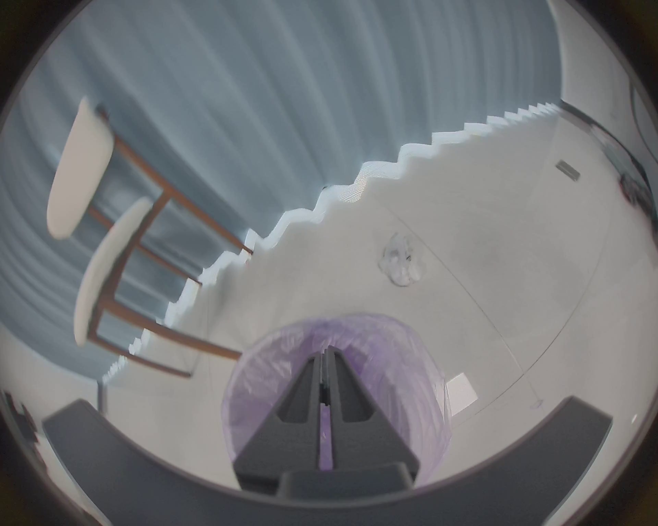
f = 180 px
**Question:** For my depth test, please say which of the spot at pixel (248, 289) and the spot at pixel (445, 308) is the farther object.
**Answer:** Looks like the spot at pixel (248, 289).

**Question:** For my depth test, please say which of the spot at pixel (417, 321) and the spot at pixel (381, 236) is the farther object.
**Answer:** Looks like the spot at pixel (381, 236).

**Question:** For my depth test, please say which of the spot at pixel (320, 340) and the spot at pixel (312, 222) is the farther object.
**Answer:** Looks like the spot at pixel (312, 222).

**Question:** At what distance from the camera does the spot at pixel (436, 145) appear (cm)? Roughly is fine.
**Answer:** Estimated at 59 centimeters.

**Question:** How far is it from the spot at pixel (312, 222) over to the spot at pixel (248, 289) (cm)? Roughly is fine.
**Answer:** It's about 34 centimeters.

